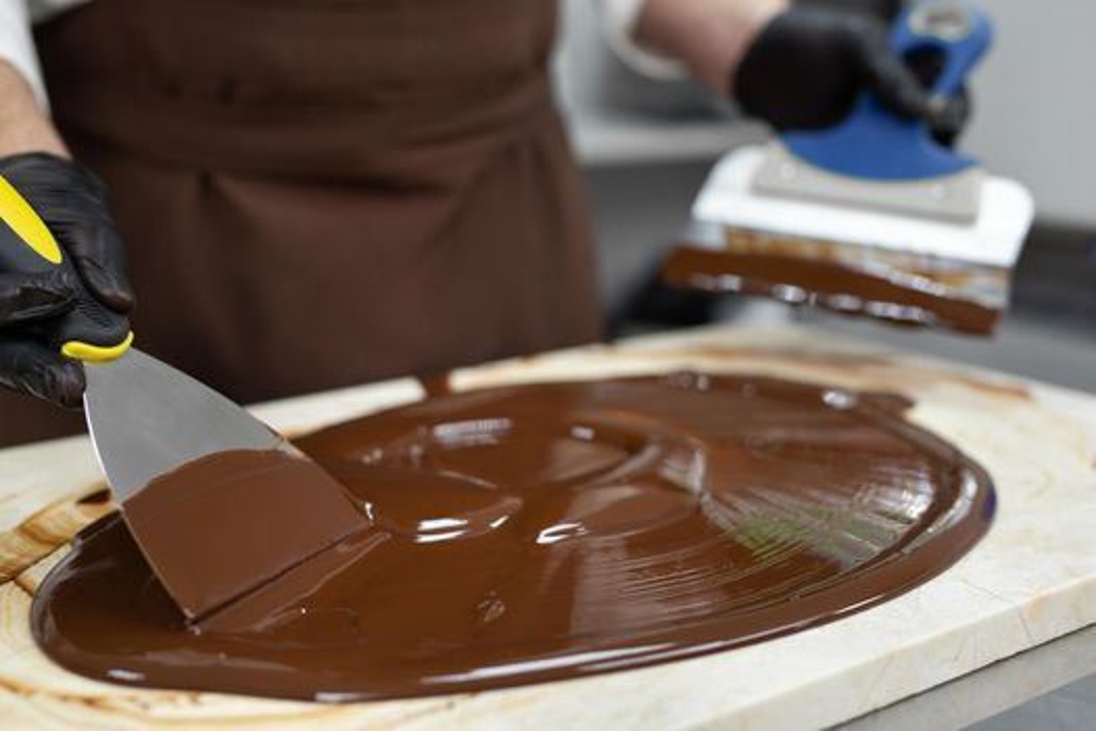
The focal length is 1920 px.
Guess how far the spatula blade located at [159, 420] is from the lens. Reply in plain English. The spatula blade located at [159, 420] has a depth from the camera of 86.0 cm.
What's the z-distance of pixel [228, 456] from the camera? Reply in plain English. Measured from the camera, pixel [228, 456] is 87.1 cm away.
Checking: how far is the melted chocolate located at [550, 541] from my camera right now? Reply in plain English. The distance between the lens and the melted chocolate located at [550, 541] is 87.3 cm.
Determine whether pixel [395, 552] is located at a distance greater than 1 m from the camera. No
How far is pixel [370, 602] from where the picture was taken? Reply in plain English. Along the camera's viewing axis, pixel [370, 602] is 82.1 cm out.
